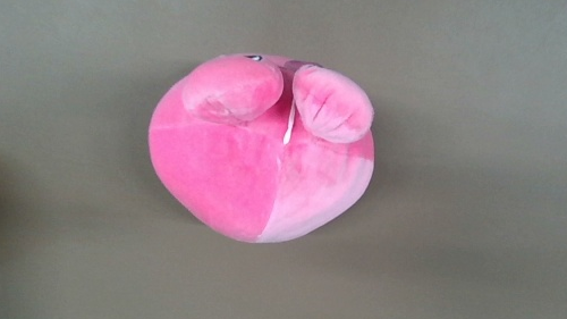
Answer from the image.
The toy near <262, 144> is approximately 0.176 metres in width.
